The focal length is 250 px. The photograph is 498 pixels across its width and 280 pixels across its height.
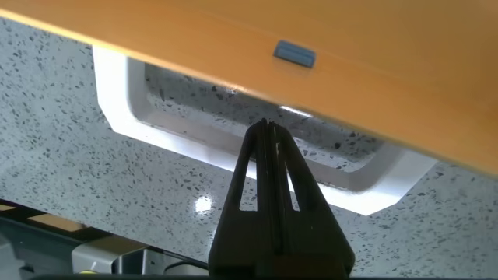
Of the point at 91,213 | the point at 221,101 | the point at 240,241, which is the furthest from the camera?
the point at 91,213

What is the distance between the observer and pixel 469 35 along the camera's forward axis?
0.105m

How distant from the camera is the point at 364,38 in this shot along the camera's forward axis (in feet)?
0.363

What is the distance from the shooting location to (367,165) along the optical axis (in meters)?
0.138

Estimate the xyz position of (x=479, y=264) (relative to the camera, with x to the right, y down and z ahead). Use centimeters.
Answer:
(16.3, 8.6, 17.6)

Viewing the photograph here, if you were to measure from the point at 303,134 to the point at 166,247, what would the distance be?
0.556 ft

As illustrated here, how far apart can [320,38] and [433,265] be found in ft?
0.610

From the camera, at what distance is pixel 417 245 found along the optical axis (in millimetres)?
176

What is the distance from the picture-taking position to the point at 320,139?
14.6cm

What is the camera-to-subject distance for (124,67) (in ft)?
0.364

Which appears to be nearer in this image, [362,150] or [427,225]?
[362,150]

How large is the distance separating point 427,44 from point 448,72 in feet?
0.055

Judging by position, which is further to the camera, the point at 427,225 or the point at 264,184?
the point at 427,225

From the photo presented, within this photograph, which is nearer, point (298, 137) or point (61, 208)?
point (298, 137)

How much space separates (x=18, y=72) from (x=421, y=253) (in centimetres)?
29.7

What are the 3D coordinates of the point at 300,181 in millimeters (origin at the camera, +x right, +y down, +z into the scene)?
(20, 15, 95)

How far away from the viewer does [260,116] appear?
0.474 feet

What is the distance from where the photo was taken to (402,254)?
18.4cm

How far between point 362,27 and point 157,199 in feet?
0.581

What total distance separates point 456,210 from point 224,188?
0.148m

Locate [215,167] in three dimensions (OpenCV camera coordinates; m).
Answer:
(-0.021, 0.016, 0.170)

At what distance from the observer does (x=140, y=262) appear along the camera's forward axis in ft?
1.081

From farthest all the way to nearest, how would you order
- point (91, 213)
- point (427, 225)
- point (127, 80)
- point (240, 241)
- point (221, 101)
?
1. point (91, 213)
2. point (427, 225)
3. point (221, 101)
4. point (127, 80)
5. point (240, 241)
